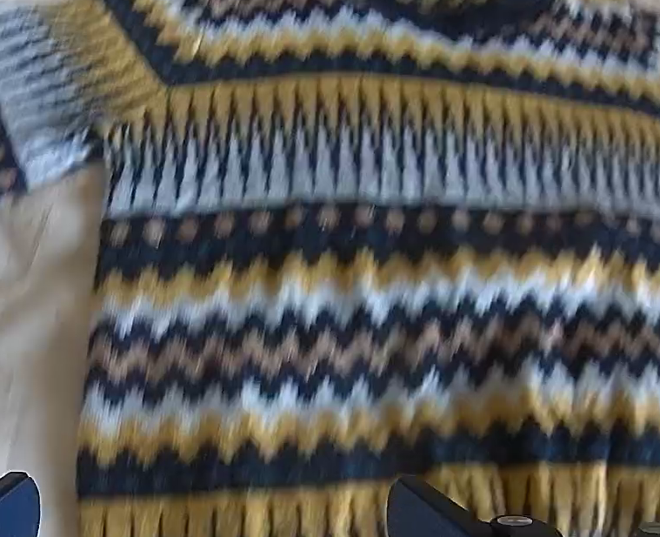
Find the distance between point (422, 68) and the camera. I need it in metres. Looks like 0.361 m.
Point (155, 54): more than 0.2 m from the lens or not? Yep.
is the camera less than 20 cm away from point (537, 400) Nope.
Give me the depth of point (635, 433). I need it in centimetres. Roughly 26.6 cm from the viewpoint.
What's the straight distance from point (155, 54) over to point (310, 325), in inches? Roughly 7.1 in.
